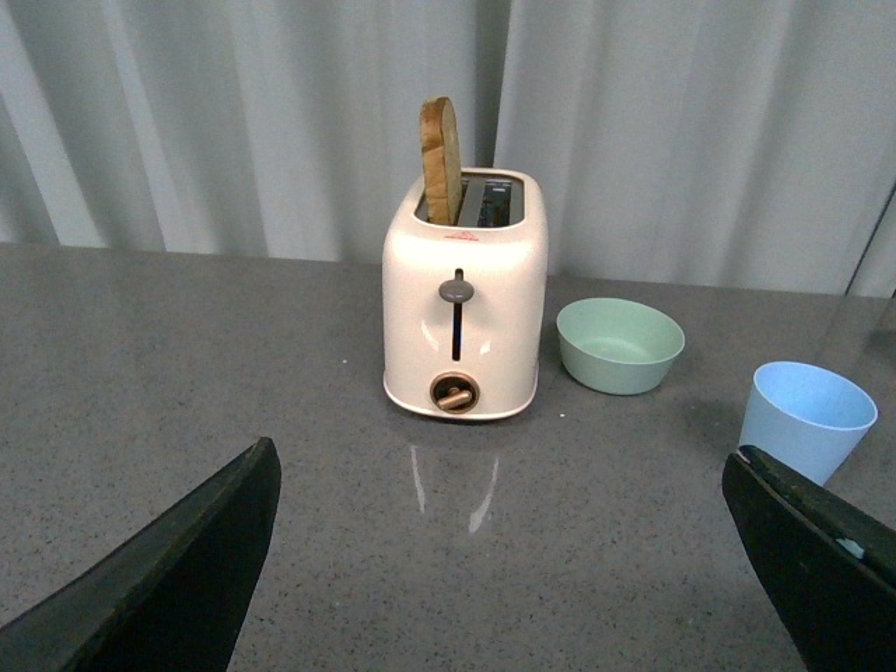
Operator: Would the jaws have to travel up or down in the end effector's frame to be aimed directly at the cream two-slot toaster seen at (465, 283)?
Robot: down
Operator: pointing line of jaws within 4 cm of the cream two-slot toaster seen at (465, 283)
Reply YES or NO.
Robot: NO
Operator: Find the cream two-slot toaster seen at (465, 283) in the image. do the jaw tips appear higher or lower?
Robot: lower
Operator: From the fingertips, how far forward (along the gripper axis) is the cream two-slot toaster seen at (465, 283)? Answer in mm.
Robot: 279
